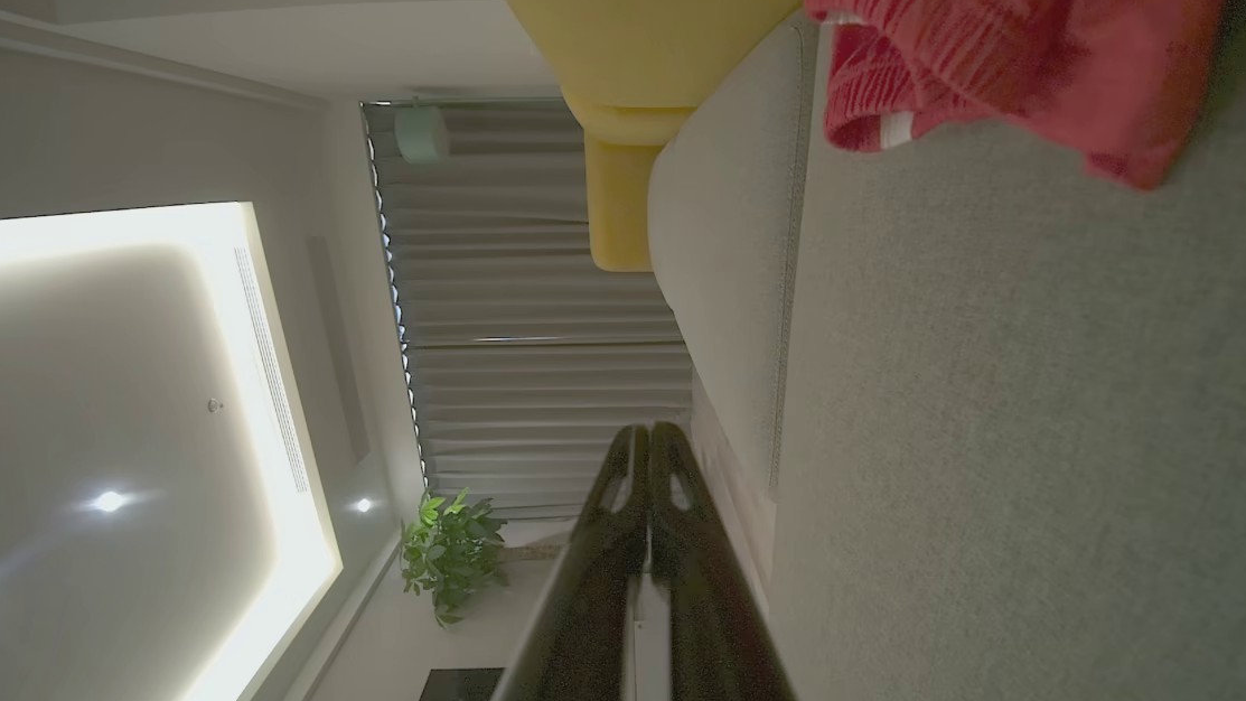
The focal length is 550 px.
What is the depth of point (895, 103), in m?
0.16
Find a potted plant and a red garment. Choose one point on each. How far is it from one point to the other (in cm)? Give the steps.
Potted plant: at (451, 541), depth ≈ 340.4 cm
Red garment: at (1054, 40), depth ≈ 11.5 cm
Gap in the image plane ≈ 161.0 cm
Depth gap = 340.4 − 11.5 = 328.9 cm
Straight-line distance = √(gap in the image plane² + depth gap²) = √(161.0² + 328.9²) = 366.2 cm
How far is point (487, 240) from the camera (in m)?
3.58
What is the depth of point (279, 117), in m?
2.87
